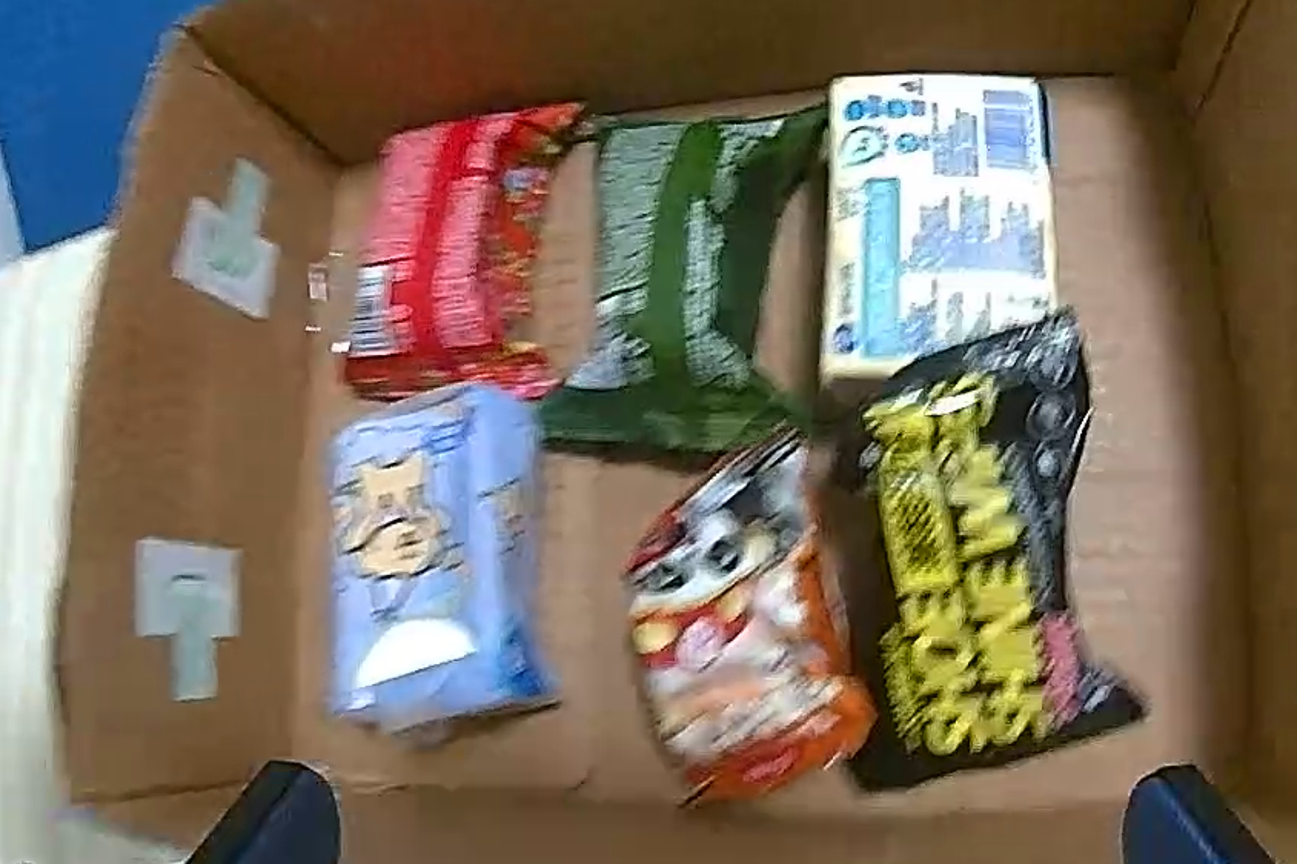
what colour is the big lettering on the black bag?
The big lettering is yellow.

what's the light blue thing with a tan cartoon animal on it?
It's a soft-looking light blue pack, possibly tissues.

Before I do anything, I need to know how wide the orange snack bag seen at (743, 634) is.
About 55 mm

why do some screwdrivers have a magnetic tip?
The magnet holds steel screws on the tip so they don't drop while you're starting them.

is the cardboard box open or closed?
It's open at the top, so you can see inside.

